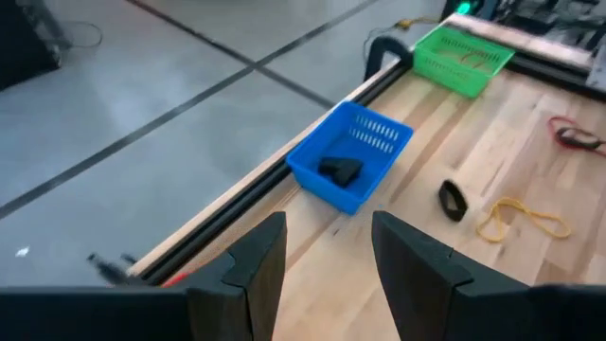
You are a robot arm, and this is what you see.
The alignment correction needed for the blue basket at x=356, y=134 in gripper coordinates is 2.7 inches to the right and 2.0 inches down.
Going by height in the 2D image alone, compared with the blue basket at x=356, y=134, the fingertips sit lower.
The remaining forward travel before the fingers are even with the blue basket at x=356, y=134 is 14.8 inches.
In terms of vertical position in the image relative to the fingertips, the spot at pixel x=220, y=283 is further down.
